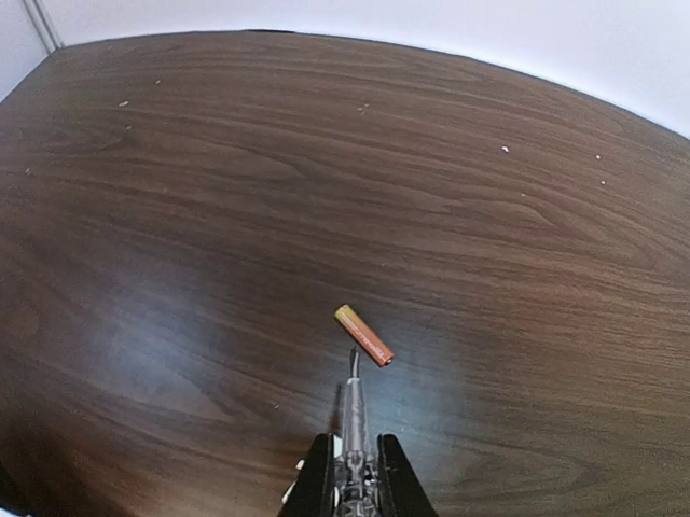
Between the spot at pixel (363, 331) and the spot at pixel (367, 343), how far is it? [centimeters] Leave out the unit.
0.9
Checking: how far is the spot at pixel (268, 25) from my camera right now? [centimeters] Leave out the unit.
43.2
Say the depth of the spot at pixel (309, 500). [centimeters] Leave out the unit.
6.0
